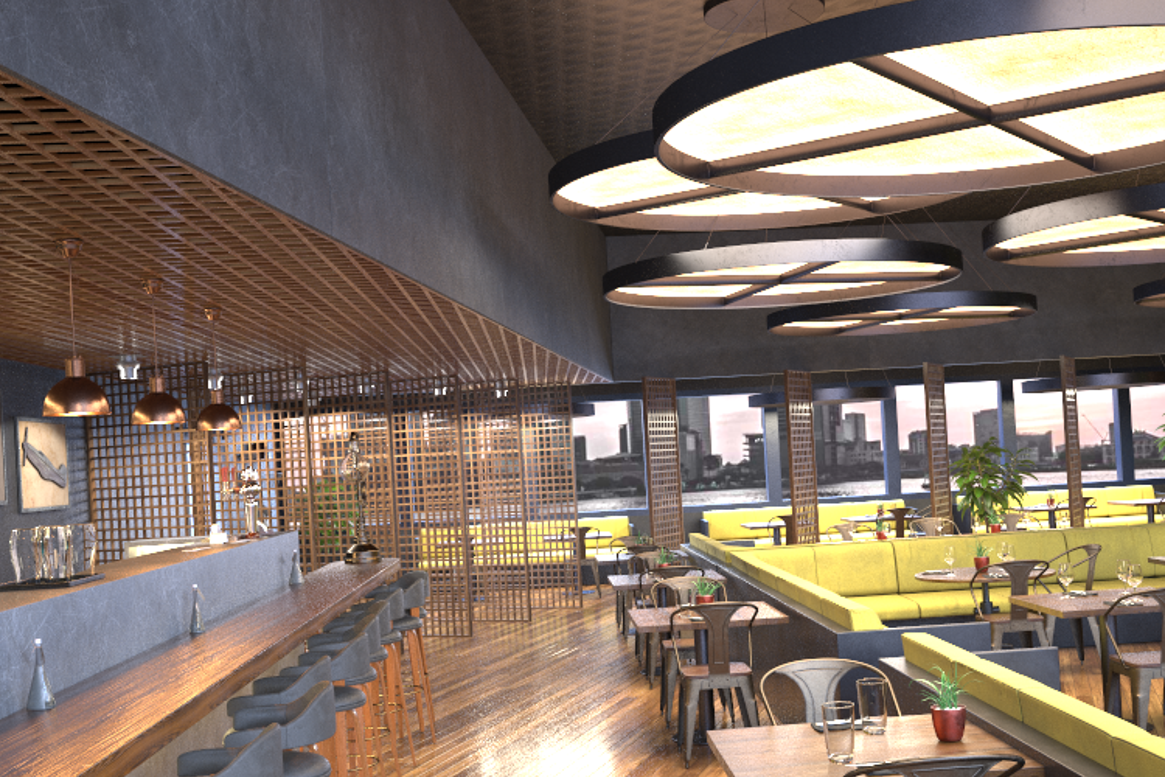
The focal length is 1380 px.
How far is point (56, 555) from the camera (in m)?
4.81
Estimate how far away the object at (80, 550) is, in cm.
511.3
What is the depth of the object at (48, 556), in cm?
509.6
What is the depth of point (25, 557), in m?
4.82
